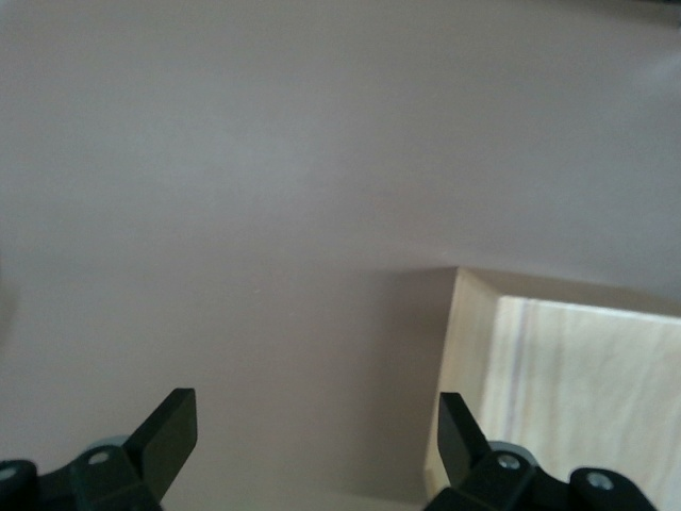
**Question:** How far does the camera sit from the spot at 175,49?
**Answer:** Approx. 62.1 cm

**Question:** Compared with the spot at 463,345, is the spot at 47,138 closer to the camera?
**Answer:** No

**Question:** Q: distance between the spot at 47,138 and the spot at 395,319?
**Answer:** Approx. 62.3 cm

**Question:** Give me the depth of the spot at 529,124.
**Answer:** Approx. 60.3 cm

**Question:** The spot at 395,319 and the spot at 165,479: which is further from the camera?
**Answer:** The spot at 395,319

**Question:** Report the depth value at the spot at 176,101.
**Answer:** Approx. 63.0 cm

